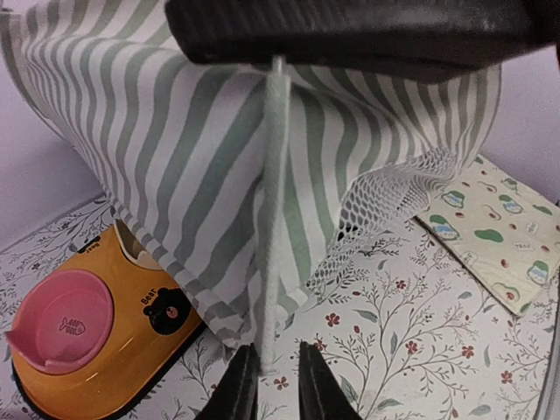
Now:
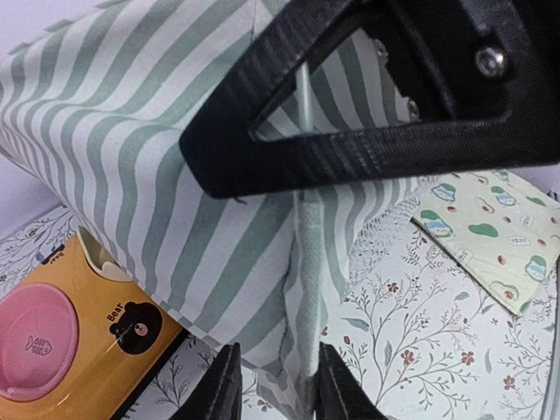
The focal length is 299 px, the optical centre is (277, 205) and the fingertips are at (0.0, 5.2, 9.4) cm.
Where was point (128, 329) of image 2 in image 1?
[160, 311]
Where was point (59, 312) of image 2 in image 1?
[94, 296]
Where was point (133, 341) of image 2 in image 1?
[164, 323]
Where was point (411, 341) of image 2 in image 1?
[415, 333]
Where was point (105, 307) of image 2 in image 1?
[139, 292]
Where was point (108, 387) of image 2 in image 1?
[138, 364]
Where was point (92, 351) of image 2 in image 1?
[126, 330]
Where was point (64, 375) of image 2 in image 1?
[98, 351]
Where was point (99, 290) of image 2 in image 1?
[133, 276]
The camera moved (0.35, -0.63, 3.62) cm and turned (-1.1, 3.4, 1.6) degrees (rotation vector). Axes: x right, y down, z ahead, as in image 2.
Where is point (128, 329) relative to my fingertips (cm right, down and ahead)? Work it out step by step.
Match in image 1: (160, 311)
Lens distortion: too large to triangulate
Depth ≈ 22.8 cm
Right of the camera ≈ -13.3 cm
Down from the camera ≈ 11.0 cm
From the fingertips = (right, down, depth) - fingertips = (-13.3, 11.0, 22.8) - (0.0, 5.2, 9.4) = (-13.3, 5.8, 13.4) cm
Would the fingertips close on that exact spot? no
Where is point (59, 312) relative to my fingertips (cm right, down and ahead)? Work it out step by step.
Match in image 1: (94, 296)
Lens distortion: too large to triangulate
Depth ≈ 23.3 cm
Right of the camera ≈ -22.1 cm
Down from the camera ≈ 10.8 cm
From the fingertips = (right, down, depth) - fingertips = (-22.1, 10.8, 23.3) - (0.0, 5.2, 9.4) = (-22.1, 5.6, 13.9) cm
Would the fingertips close on that exact spot? no
